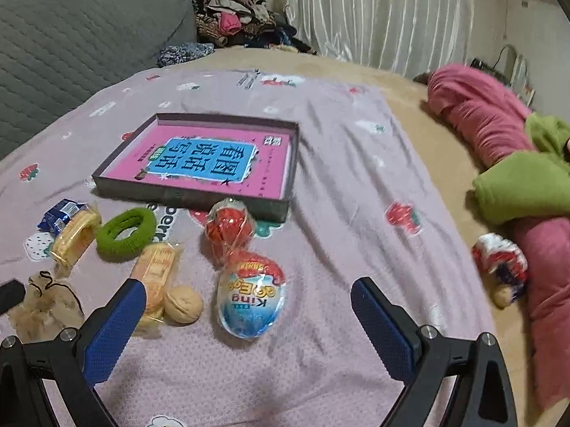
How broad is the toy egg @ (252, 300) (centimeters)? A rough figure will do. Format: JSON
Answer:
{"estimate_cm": 6}
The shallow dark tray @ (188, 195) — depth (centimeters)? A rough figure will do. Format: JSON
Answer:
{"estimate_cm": 32}
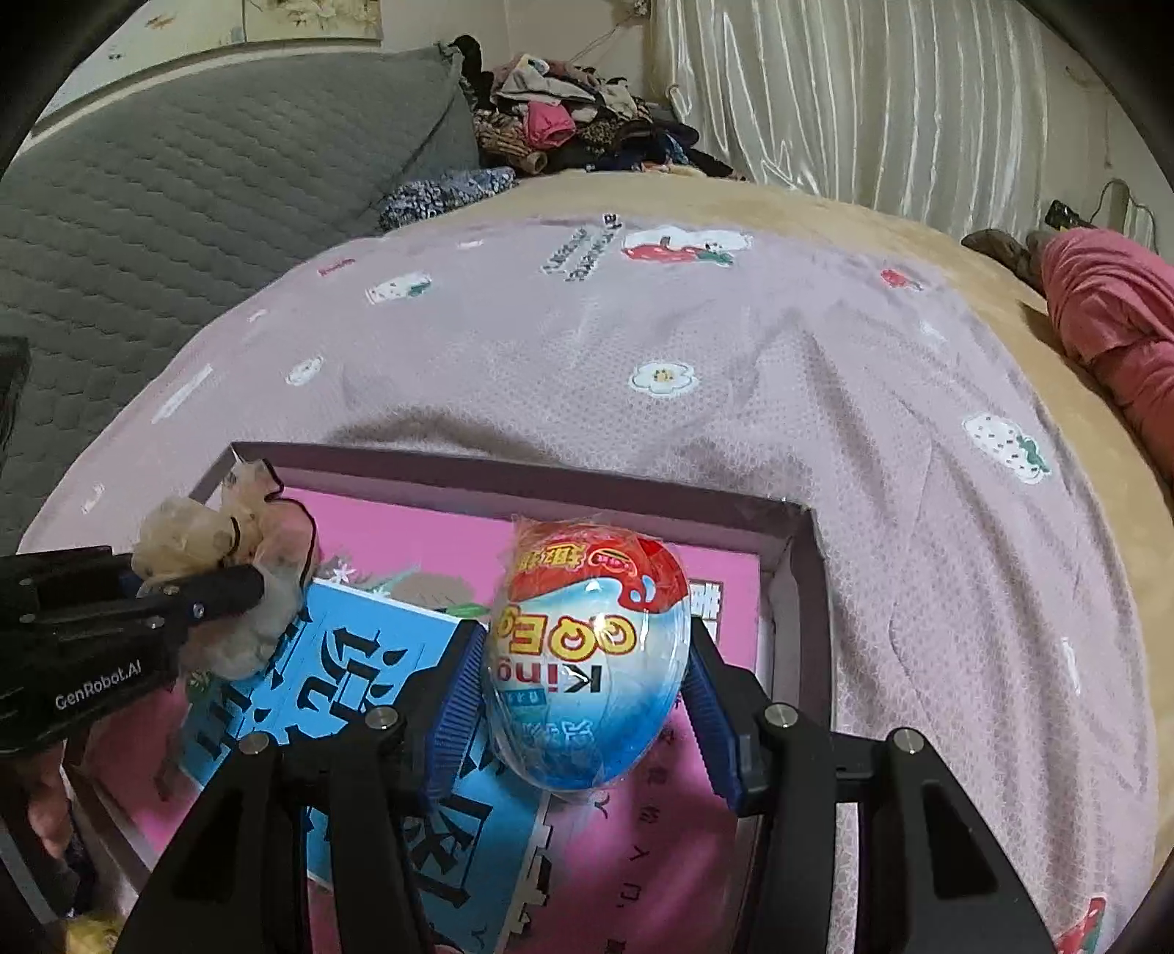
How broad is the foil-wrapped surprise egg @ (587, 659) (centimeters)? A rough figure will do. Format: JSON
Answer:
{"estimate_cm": 5}
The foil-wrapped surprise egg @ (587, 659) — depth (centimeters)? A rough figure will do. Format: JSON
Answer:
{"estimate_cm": 9}
